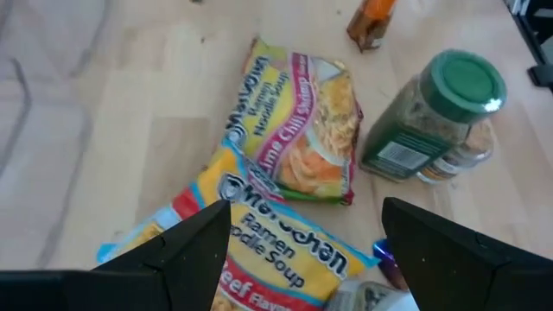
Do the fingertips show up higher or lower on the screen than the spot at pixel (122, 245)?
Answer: Higher
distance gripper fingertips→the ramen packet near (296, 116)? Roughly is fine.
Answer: Around 12 cm
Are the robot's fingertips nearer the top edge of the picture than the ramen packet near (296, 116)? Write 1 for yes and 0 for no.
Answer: 0
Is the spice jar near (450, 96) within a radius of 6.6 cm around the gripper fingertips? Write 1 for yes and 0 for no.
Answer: 0
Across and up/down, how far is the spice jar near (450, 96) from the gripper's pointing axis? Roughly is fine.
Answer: Right: 8 cm, then up: 4 cm
